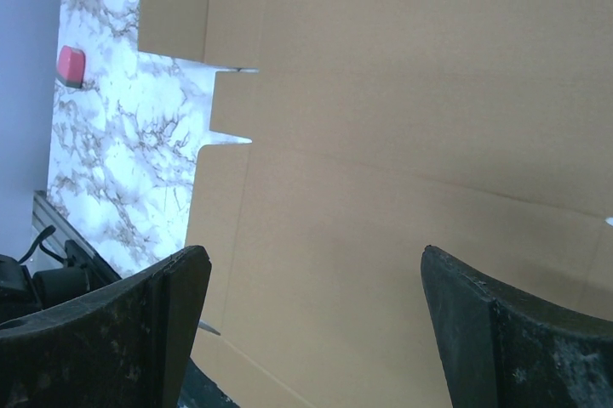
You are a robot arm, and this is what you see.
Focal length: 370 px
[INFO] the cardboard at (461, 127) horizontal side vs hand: Right
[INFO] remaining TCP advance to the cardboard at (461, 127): 3.4 inches
